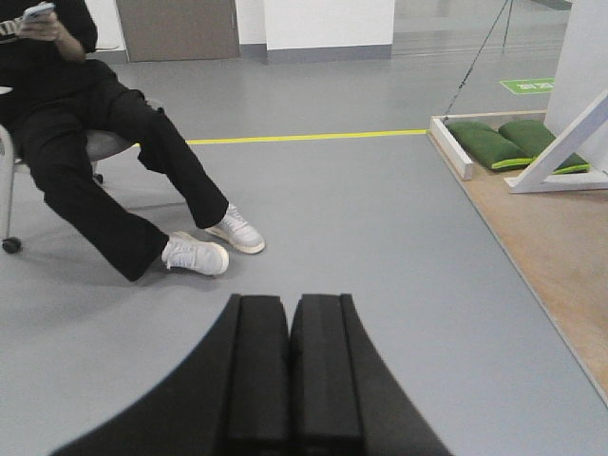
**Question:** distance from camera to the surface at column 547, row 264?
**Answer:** roughly 1.45 m

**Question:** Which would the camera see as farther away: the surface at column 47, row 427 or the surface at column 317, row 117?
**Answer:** the surface at column 317, row 117

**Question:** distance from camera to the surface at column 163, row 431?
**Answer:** roughly 0.08 m

